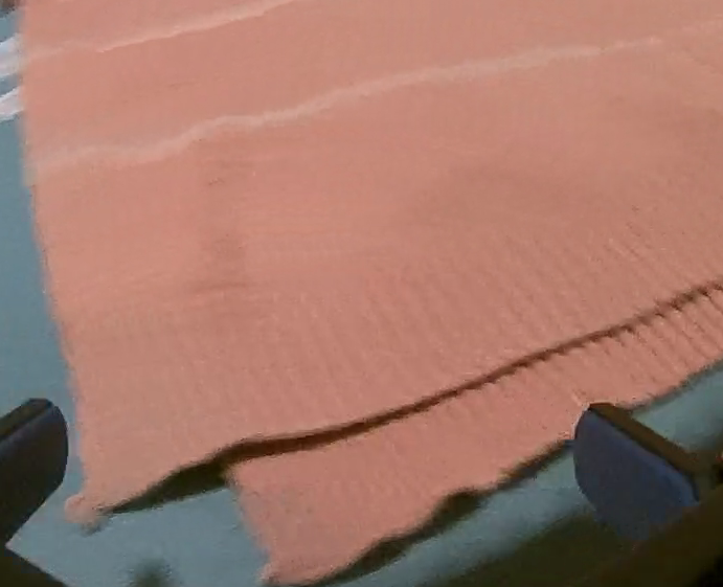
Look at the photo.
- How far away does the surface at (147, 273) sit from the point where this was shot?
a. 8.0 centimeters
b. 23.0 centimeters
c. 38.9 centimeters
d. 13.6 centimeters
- b.
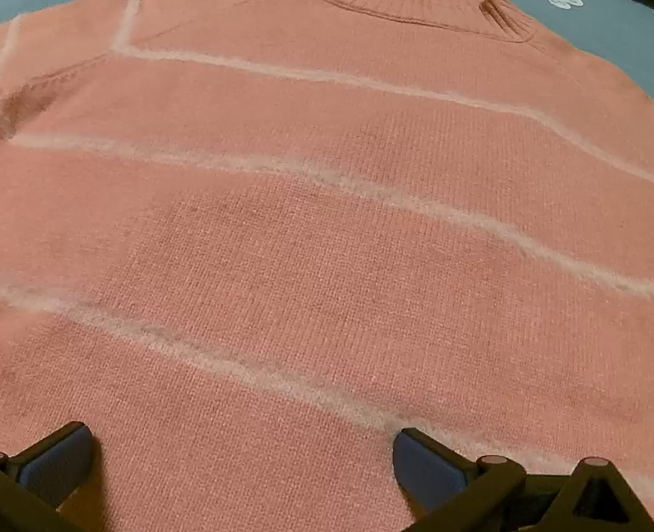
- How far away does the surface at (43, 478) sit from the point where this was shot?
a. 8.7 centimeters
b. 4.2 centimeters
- a.
